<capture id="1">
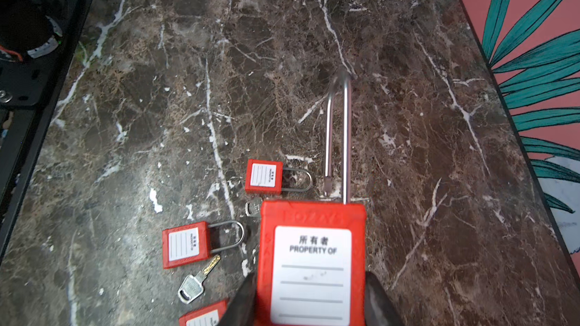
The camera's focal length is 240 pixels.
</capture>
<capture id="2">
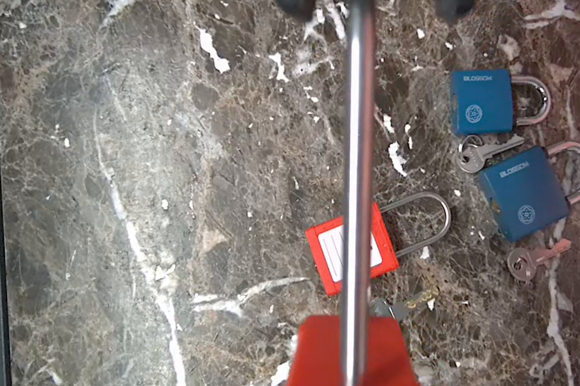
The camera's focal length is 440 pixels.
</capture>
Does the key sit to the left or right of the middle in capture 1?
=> left
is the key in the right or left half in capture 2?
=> right
